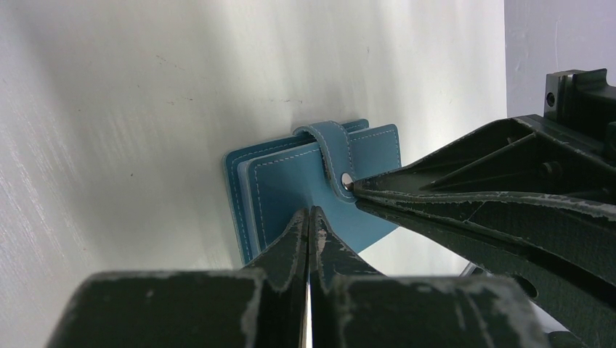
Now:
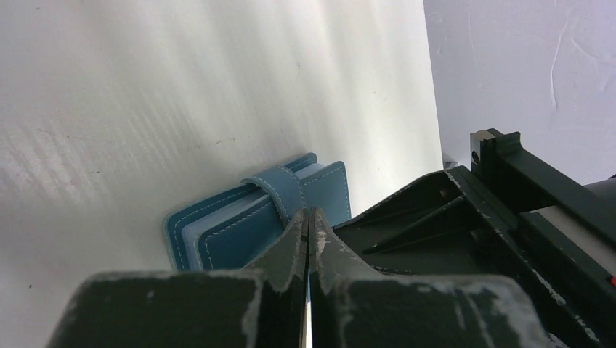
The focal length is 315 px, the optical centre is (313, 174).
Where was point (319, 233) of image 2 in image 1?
on the gripper
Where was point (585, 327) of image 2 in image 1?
out of view
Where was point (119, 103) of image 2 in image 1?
[216, 48]
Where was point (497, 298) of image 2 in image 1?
on the gripper
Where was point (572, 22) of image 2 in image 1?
out of view
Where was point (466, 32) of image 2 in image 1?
[551, 50]
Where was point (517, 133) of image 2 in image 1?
moved
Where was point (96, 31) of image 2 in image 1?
out of view
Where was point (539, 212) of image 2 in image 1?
moved
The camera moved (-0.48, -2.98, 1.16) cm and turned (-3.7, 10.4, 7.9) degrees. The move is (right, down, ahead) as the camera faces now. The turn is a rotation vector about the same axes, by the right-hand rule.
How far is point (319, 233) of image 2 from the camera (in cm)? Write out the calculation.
Same point in image 1: it moves with the camera, so can't triangulate
Depth ≈ 10.7 cm
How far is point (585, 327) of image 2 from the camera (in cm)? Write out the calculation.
Same point in image 1: out of view, so can't triangulate
Depth ≈ 7.7 cm
